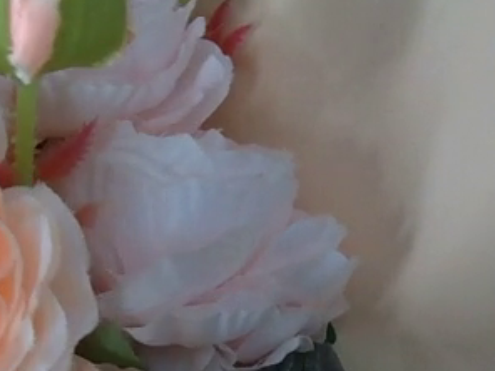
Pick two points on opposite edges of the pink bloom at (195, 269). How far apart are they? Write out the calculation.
True span: about 3.9 cm
Opposite edges: (173, 346), (232, 142)
Span in pixels = sqrt((232 - 173)^2 + (346 - 142)^2) = 212 px
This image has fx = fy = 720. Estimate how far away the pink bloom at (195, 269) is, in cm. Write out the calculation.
Depth = focal length * true span / span in pixels = 720 * 3.9 / 212 = 13.2 cm
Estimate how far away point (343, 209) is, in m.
0.156
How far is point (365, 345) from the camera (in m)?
0.155
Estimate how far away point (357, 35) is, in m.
0.154
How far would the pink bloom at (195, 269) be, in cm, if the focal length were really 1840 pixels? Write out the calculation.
Depth = focal length * true span / span in pixels = 1840 * 3.9 / 212 = 33.8 cm
